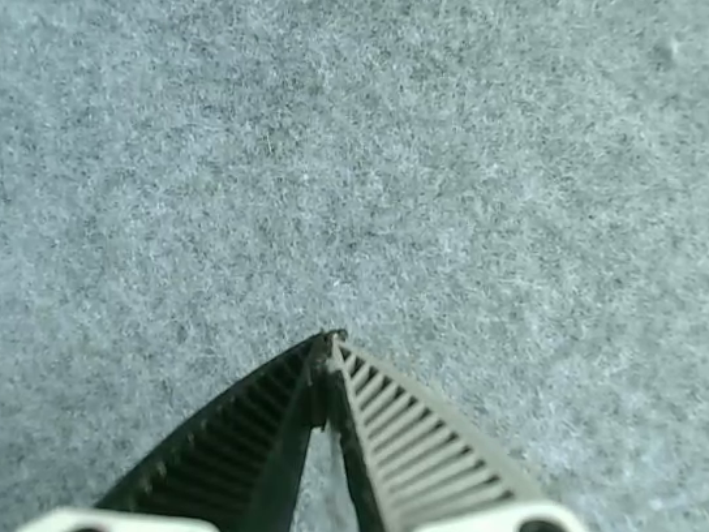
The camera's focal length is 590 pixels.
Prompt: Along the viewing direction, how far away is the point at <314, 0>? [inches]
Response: Approximately 6.8 inches.

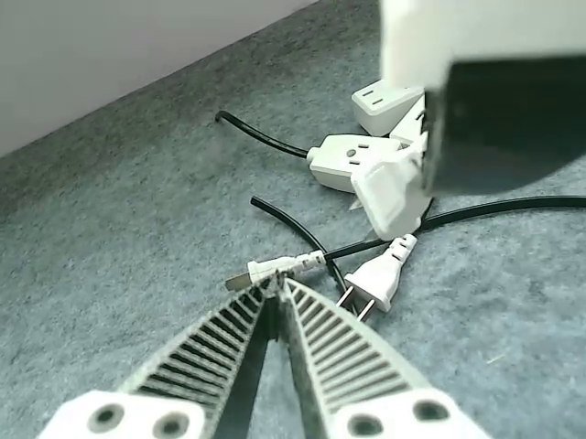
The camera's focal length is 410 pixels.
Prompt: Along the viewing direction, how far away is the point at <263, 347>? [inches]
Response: Approximately 4.2 inches.

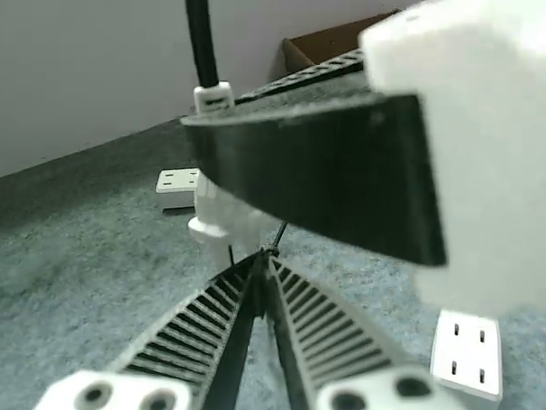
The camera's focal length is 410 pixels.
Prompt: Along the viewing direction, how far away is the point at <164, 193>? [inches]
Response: Approximately 13.0 inches.

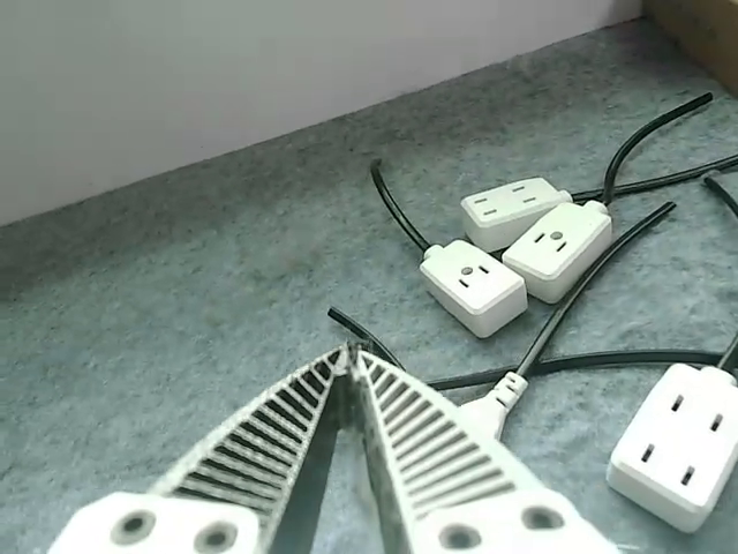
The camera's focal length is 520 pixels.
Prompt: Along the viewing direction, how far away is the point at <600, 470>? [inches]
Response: Approximately 7.3 inches.

